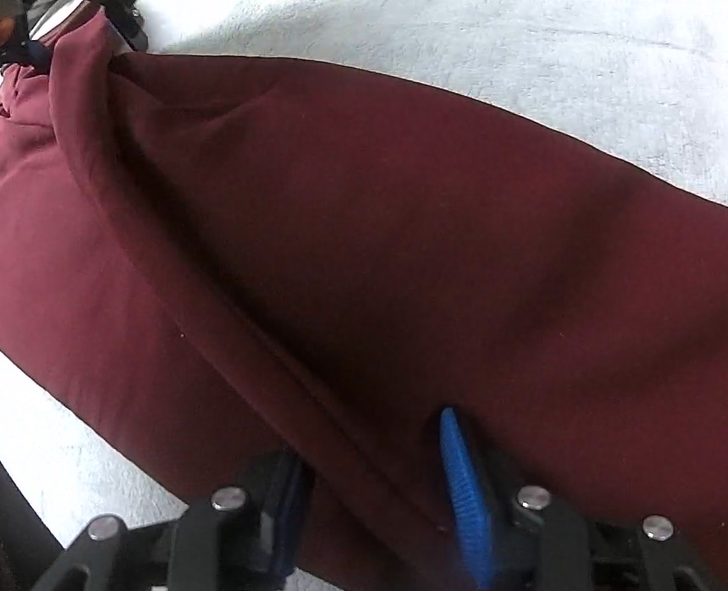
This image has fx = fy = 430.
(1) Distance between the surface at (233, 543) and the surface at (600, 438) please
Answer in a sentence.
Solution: The straight-line distance between the surface at (233, 543) and the surface at (600, 438) is 104 millimetres.
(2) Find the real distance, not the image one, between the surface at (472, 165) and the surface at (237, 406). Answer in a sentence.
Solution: The surface at (472, 165) and the surface at (237, 406) are 121 millimetres apart.
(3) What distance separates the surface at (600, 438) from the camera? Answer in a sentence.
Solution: The image puts the surface at (600, 438) at a depth of 107 millimetres.
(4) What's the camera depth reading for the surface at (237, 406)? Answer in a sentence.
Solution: Looking through the camera, the surface at (237, 406) is about 140 millimetres away.
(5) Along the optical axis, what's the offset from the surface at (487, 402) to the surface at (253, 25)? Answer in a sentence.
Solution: In this image, the surface at (253, 25) is behind the surface at (487, 402) by roughly 118 millimetres.
